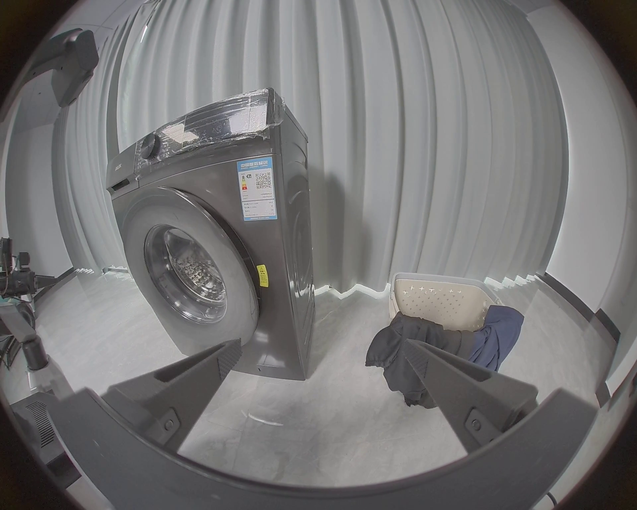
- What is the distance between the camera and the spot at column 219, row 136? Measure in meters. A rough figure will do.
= 0.24
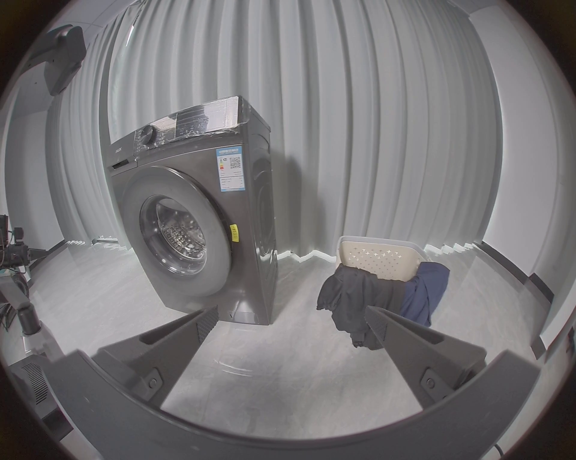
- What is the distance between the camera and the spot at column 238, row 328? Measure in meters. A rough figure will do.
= 0.63
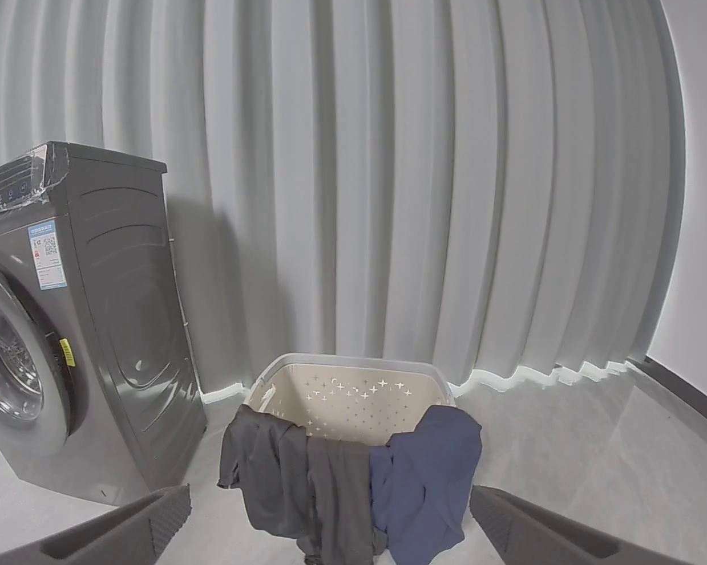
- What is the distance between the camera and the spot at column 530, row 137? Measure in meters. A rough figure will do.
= 0.98
